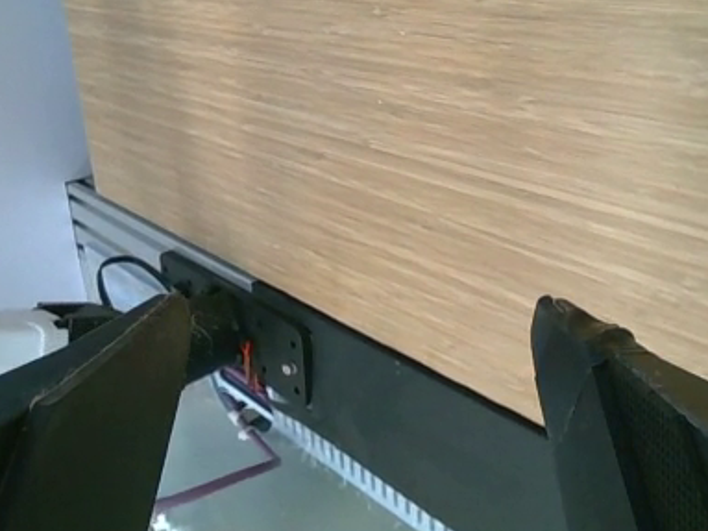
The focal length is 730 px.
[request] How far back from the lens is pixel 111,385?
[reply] Approx. 4 inches
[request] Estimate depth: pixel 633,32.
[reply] Approx. 11 inches
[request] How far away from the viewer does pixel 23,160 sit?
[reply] Approx. 29 inches
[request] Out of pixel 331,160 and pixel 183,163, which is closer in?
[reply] Pixel 331,160
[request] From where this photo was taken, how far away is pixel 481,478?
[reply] Approx. 17 inches
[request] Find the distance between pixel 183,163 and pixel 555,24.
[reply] Approx. 14 inches
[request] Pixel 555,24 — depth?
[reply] Approx. 12 inches
